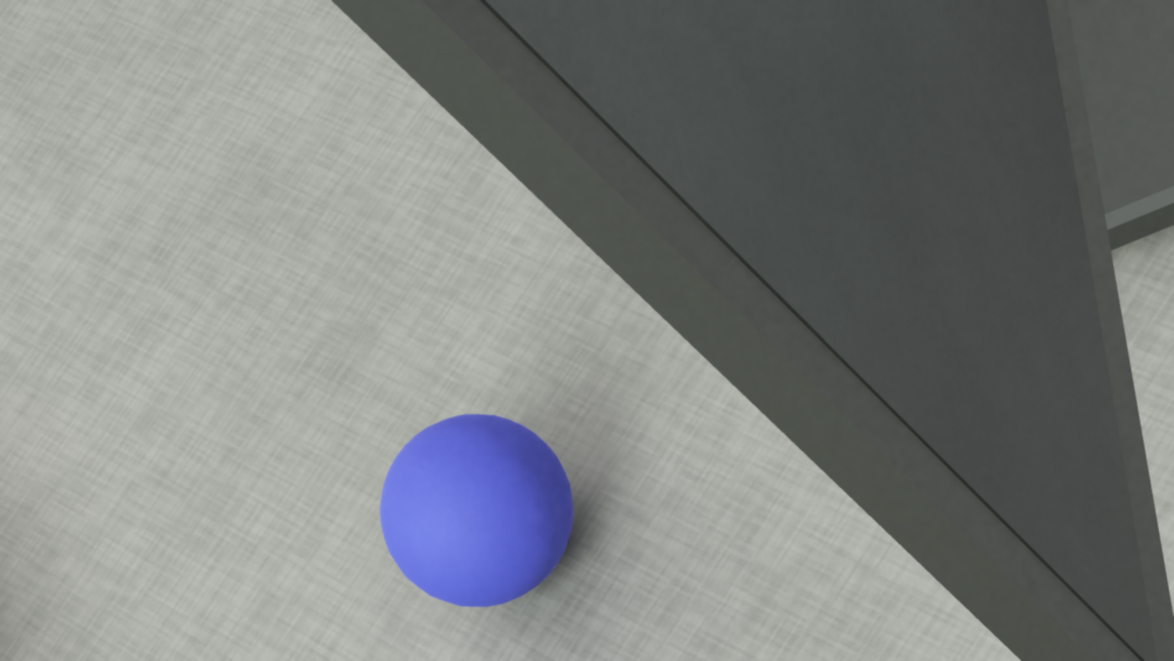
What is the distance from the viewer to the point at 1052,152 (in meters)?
0.654

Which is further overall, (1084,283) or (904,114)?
(1084,283)

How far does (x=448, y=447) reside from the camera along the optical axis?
2.669 ft

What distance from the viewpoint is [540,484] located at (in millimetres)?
814

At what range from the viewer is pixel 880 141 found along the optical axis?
58.6 cm

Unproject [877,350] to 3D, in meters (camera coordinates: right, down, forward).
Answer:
(0.037, 0.003, 0.554)

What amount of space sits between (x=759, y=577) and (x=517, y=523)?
0.046 meters

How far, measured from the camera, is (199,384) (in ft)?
3.002

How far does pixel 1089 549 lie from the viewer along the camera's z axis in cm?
59.9

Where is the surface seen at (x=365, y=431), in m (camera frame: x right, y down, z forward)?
(-0.045, 0.021, 0.881)

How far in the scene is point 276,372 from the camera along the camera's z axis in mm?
904

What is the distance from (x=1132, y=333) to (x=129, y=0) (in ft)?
0.987

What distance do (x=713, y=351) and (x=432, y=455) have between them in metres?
0.294

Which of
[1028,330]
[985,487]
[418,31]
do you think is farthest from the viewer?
[1028,330]

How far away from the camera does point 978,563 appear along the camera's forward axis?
56.4 cm

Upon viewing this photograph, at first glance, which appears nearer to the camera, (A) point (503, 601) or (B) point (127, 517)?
(A) point (503, 601)

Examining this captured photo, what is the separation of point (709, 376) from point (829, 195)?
0.915ft

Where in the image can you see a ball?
(476, 510)
